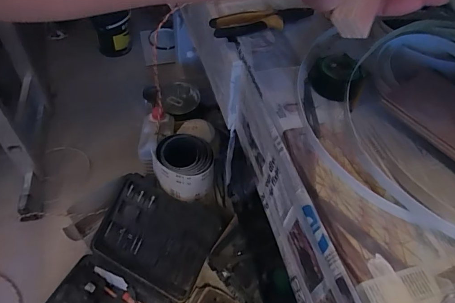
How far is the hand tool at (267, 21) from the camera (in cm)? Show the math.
Edge pixels: (213, 32), (313, 10)
Real span parallel to the image plane ≈ 18.2 cm
Span in the image = sqrt((313 - 213)^2 + (32 - 10)^2) = 102 px
Focal length ≈ 350 px
Distance from the camera = focal length * real span / span in the image = 350 * 18.2 / 102 = 62.5 cm
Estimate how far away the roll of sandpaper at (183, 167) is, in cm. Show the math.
Edge pixels: (183, 134), (183, 201)
Real span parallel to the image plane ≈ 19.9 cm
Span in the image = 201 - 134 = 67 px
Distance from the camera = focal length * real span / span in the image = 350 * 19.9 / 67 = 104.0 cm
